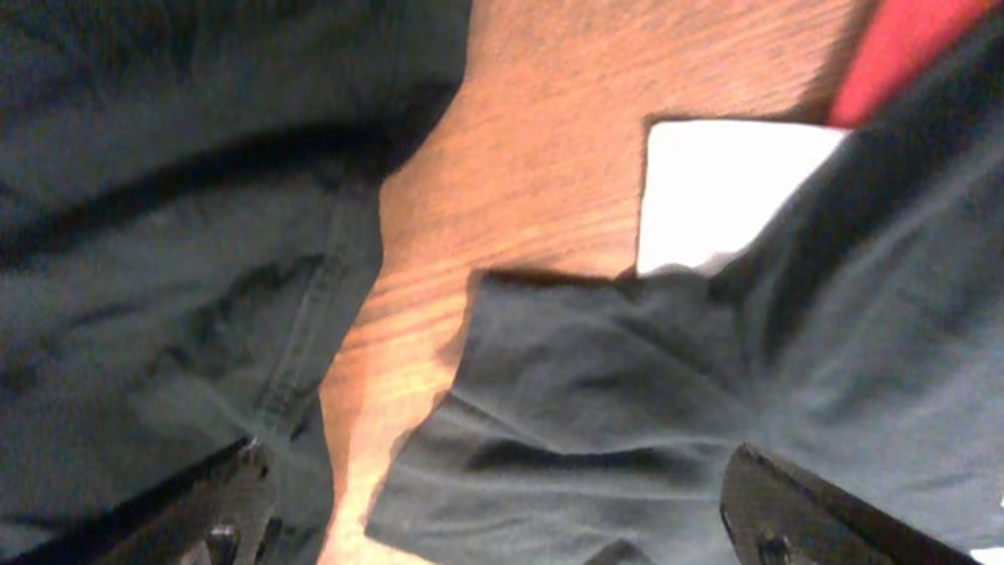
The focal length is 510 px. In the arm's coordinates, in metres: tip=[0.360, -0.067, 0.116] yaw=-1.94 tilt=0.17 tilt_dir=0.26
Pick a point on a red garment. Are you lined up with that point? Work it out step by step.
Red garment: at (918, 25)
Where the gripper would land: (529, 277)
Error right in the picture ≈ 0.130 m
Error up in the picture ≈ 0.094 m
Picture right, in the arm's axes = (cos(yaw), sin(yaw)) = (cos(-1.94), sin(-1.94)) = (-0.361, -0.933)
Picture up, in the arm's axes = (-sin(yaw), cos(yaw)) = (0.933, -0.361)
Move = error right × picture right + error up × picture up = 0.130 × (-0.361, -0.933) + 0.094 × (0.933, -0.361) = (0.041, -0.155) m
New position = tip + move = (0.360, -0.067) + (0.041, -0.155) = (0.401, -0.222) m
Distance to move = √(0.041² + (-0.155)²) = 0.160 m
Lined up (within 0.02 m)? 0.160 ≥ 0.02, so no
